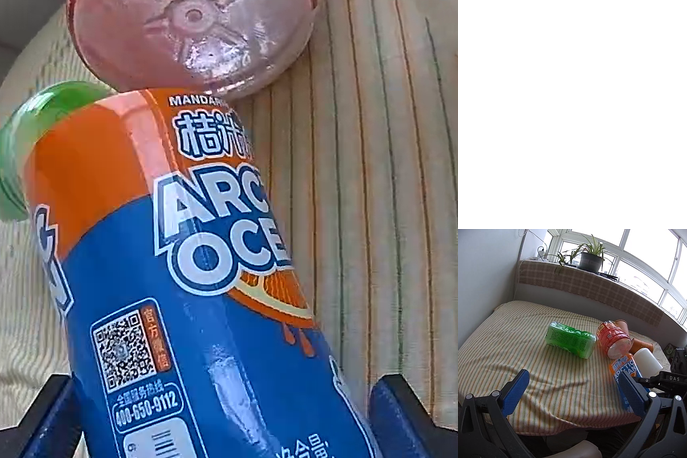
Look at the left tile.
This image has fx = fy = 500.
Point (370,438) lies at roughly 3.7 inches from the camera.
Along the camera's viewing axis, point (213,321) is 3.7 inches out.
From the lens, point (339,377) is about 4.0 inches away.
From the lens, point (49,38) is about 16.4 inches away.
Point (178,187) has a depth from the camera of 4.2 inches.
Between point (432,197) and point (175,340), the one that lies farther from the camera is point (432,197).
